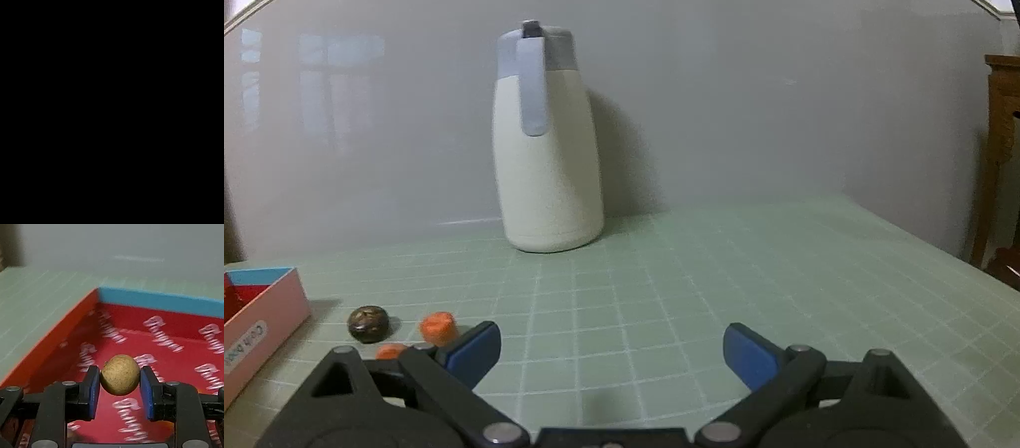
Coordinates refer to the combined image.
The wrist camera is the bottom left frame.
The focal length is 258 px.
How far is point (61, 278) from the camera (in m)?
0.515
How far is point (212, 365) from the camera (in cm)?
26.7
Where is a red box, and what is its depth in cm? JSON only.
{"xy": [52, 341], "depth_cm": 23.1}
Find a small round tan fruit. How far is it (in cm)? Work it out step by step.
Location: (120, 375)
Endpoints: (120, 354), (120, 395)
Size in the image = 395 - 354 = 41 px
Actual size ≈ 2.3 cm
Depth = focal length × actual size / size in the image = 258 × 2.3 / 41 = 14.5 cm
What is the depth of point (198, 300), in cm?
28.6
